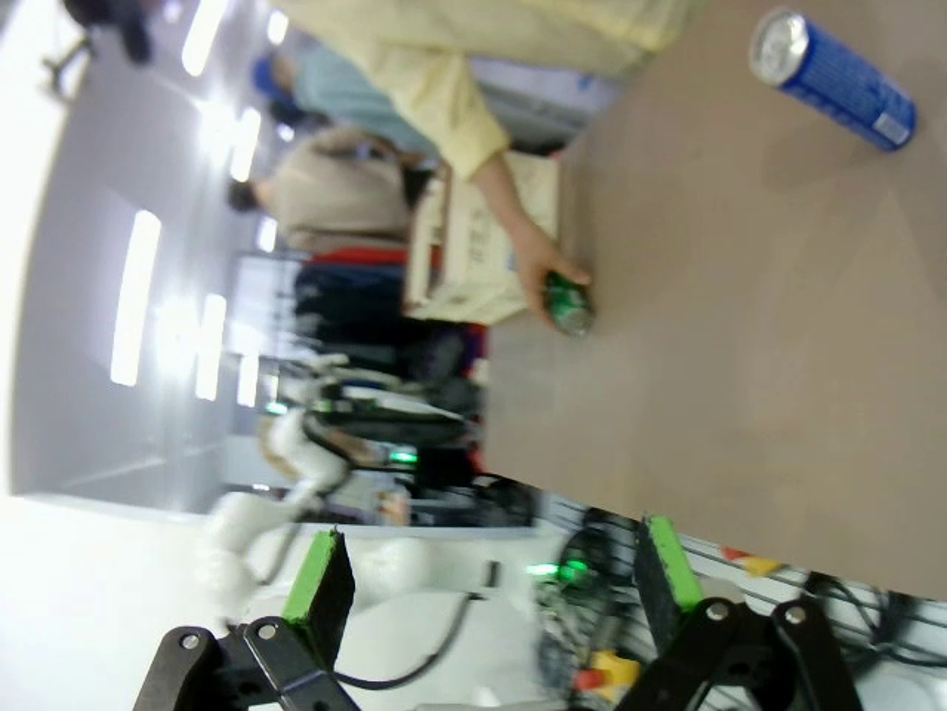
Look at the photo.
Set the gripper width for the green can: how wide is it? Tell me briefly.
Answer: Roughly 6.3 centimeters.
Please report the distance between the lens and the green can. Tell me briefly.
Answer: The depth is 73.8 centimeters.
